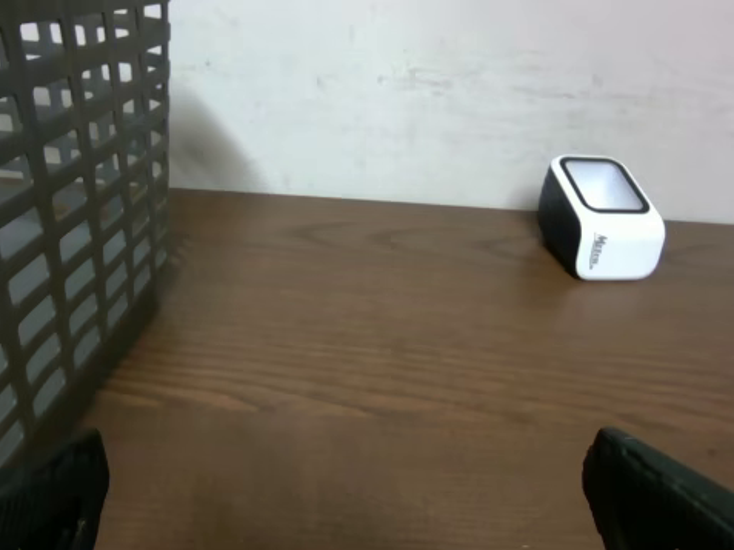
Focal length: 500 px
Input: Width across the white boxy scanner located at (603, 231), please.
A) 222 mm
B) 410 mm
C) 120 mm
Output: C
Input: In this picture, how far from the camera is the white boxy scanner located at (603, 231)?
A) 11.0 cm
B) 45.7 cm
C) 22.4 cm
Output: B
